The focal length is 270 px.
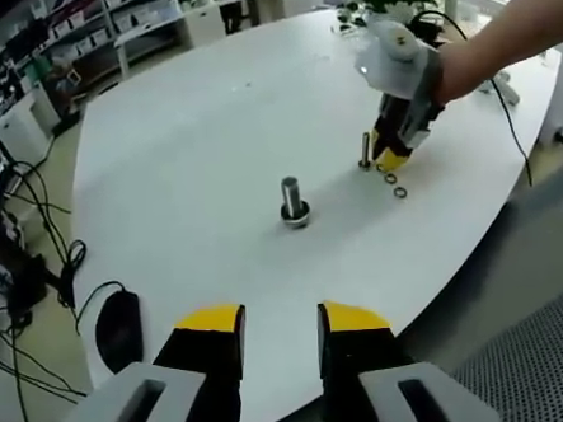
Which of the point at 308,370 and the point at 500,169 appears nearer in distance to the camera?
the point at 308,370

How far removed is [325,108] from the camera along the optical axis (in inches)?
19.29

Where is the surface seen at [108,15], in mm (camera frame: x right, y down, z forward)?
(-3098, -3372, 3072)

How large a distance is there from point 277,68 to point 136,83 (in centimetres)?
57.9

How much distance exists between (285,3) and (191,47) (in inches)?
49.65

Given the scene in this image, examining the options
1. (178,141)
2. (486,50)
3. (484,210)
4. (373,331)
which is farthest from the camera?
(178,141)

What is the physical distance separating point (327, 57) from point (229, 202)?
542 millimetres

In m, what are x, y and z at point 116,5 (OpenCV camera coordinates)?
(-2.962, -3.555, 3.031)

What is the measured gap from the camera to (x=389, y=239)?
0.303 metres

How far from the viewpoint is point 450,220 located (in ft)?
0.987

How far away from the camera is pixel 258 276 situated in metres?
0.302

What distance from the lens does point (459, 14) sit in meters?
0.781

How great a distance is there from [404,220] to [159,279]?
0.321 m

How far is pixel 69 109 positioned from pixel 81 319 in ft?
13.783

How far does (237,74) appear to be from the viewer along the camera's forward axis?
2.212ft

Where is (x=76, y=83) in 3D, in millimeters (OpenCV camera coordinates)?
(-3315, -1963, 3027)

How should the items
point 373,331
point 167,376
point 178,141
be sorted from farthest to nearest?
point 178,141 > point 373,331 > point 167,376

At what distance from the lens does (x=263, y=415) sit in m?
0.205

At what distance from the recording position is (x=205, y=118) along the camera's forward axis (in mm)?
540

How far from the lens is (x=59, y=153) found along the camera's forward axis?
228.1cm

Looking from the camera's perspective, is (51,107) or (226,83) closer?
(226,83)

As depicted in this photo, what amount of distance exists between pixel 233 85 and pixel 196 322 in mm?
648
